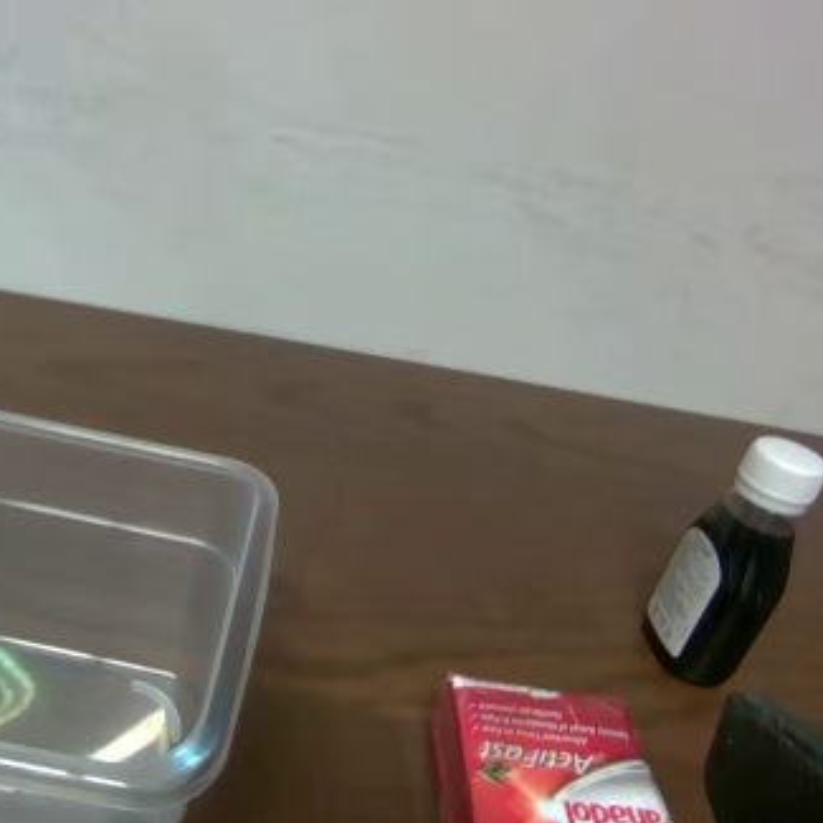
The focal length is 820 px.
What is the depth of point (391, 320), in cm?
60.3
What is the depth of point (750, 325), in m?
0.596
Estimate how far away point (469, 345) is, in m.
0.610
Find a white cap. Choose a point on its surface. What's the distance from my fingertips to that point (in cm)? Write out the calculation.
Where the fingertips would meet: pixel (299, 754), depth: about 9.5 cm
White cap: pixel (783, 469), depth: about 32.7 cm
Ahead = object depth - fingertip depth = 32.7 - 9.5 = 23.2 cm
Right of the fingertips: about 19.3 cm
Down from the fingertips: about -2.8 cm
Straight-line distance = sqrt(ahead^2 + right^2 + down^2) = sqrt(23.2^2 + 19.3^2 + (-2.8)^2) = 30.3 cm
